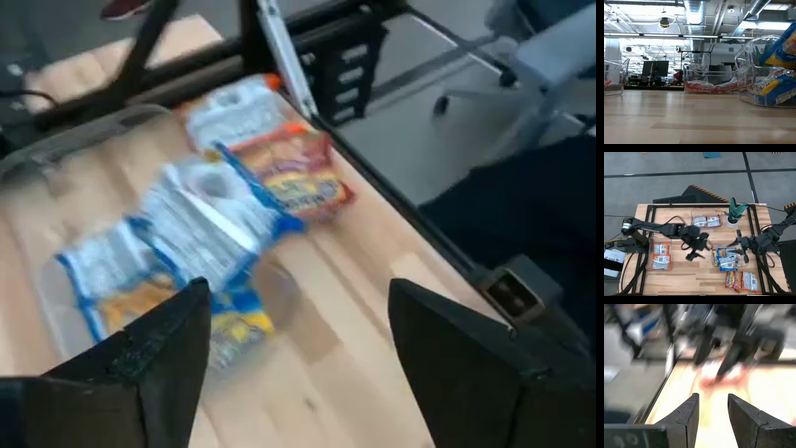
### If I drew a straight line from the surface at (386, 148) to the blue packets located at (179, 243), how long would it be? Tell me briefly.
Estimated: 1446 mm.

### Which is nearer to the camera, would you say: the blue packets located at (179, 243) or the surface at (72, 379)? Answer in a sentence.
The surface at (72, 379) is closer.

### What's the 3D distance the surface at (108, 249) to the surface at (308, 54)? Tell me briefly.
About 412 mm.

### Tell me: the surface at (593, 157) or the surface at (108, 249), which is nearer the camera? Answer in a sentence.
That's the surface at (108, 249).

